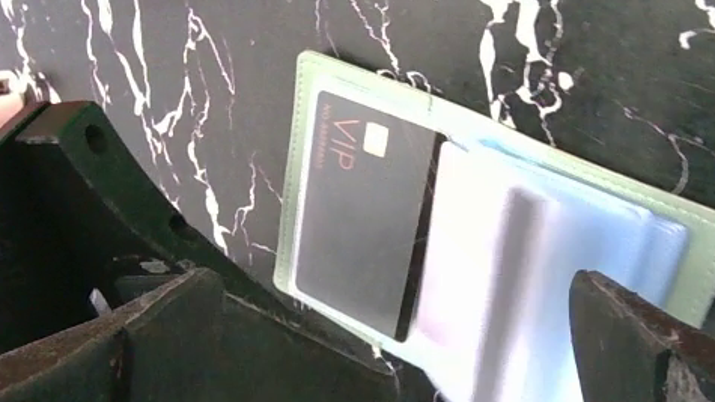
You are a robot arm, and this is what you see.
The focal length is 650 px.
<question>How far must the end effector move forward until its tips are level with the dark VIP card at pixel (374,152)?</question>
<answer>Close to 7.7 cm.</answer>
